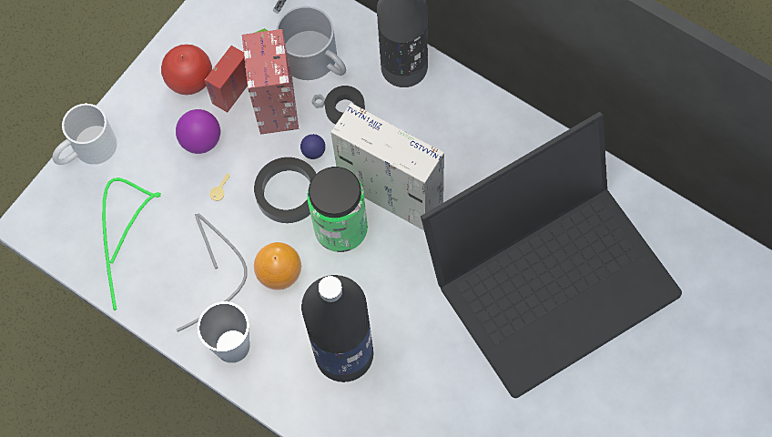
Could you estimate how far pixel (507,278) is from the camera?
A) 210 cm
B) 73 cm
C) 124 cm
A) 210 cm
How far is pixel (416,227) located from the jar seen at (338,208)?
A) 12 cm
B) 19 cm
B) 19 cm
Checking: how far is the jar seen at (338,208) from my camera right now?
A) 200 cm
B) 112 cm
A) 200 cm
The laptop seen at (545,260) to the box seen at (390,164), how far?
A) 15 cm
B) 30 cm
B) 30 cm
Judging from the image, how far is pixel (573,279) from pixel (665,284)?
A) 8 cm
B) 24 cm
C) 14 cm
C) 14 cm
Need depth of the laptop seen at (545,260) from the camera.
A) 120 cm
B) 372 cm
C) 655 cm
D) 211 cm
D) 211 cm
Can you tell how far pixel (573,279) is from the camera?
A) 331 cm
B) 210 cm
B) 210 cm
